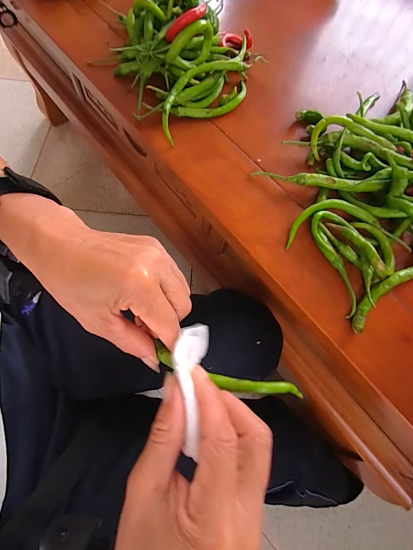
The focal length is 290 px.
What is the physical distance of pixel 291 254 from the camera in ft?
1.005

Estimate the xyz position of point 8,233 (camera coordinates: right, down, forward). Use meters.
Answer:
(-0.136, -0.030, 0.190)

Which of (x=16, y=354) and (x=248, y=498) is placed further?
(x=16, y=354)

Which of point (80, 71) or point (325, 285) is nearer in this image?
point (325, 285)

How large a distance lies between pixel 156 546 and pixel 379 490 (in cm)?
48.2

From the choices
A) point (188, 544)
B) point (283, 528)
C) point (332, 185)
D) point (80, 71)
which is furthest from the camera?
point (283, 528)

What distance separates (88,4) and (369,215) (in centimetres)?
52.7

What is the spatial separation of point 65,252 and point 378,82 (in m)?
0.493

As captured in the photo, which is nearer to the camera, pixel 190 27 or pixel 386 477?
pixel 190 27

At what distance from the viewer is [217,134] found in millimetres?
349

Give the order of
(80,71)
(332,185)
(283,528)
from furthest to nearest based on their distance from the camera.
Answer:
1. (283,528)
2. (80,71)
3. (332,185)

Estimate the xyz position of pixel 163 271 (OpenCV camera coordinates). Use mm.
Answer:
(-29, -4, 192)

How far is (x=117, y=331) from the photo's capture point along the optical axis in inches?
7.79

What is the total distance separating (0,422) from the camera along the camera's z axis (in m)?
0.285

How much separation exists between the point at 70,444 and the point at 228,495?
0.280m

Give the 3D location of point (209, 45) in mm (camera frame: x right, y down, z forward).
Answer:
(3, -296, 340)

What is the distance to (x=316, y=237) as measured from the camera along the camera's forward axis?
0.299 meters

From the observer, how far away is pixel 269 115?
1.228ft

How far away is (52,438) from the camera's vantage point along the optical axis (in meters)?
0.337

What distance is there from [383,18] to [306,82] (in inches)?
9.35

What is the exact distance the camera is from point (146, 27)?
0.331 m

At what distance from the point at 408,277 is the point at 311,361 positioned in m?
0.214

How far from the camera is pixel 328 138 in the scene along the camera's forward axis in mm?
332
